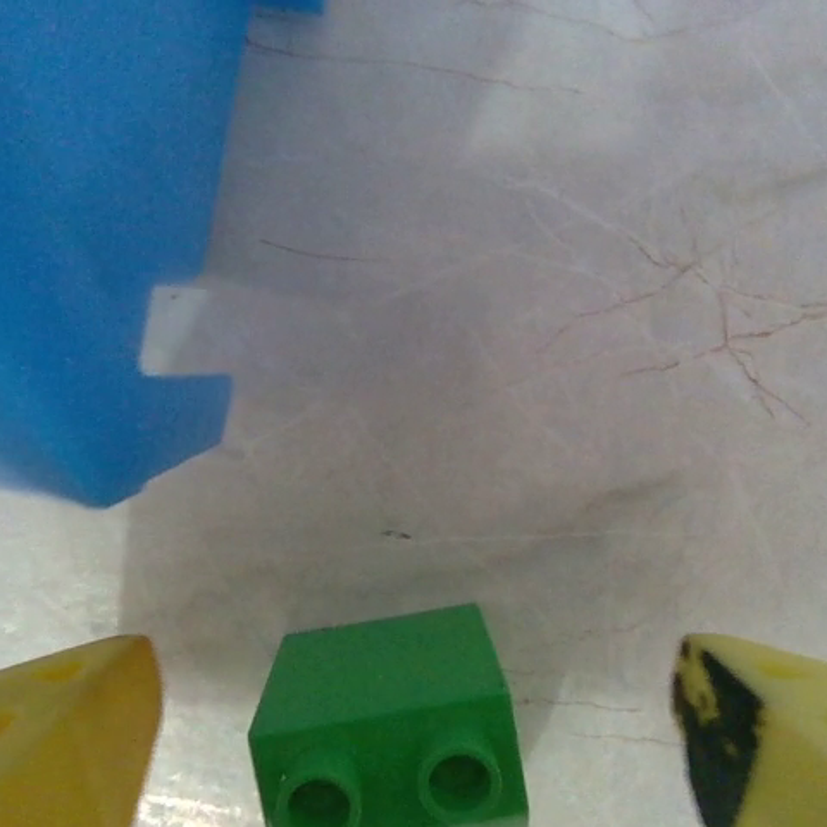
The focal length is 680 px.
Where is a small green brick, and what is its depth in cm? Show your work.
Location: (388, 726)
Edges: (252, 752), (512, 709)
Size in the image = √((512 - 252)² + (752 - 709)²) = 264 px
Actual size ≈ 3.1 cm
Distance from the camera = focal length × actual size / size in the image = 680 × 3.1 / 264 = 8.0 cm
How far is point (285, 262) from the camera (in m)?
0.102
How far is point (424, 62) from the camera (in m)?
0.099
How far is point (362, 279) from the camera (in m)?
0.102
